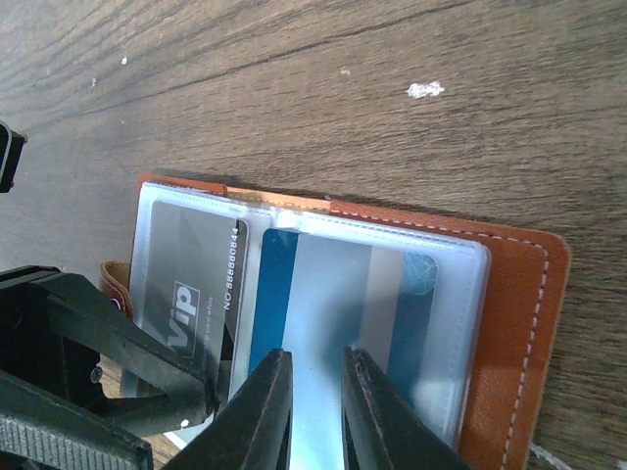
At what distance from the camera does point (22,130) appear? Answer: By my estimate, point (22,130) is 10.8 in from the camera.
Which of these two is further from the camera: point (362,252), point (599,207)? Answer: Of point (362,252) and point (599,207), the one farther from the camera is point (362,252).
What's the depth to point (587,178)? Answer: In camera coordinates, point (587,178) has a depth of 3.0 in.
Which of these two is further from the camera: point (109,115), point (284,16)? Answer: Between point (109,115) and point (284,16), the greater distance from the camera belongs to point (109,115).
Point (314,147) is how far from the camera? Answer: Measured from the camera, point (314,147) is 4.6 in away.
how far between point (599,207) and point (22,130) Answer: Taking depth into account, point (599,207) and point (22,130) are 13.4 in apart.
